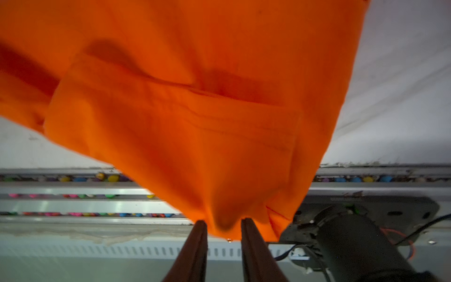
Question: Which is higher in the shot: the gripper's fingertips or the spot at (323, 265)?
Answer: The gripper's fingertips.

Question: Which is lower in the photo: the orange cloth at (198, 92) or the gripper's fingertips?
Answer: The gripper's fingertips.

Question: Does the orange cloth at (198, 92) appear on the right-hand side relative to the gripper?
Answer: No.

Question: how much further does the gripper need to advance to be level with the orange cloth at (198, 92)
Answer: 5.4 cm.

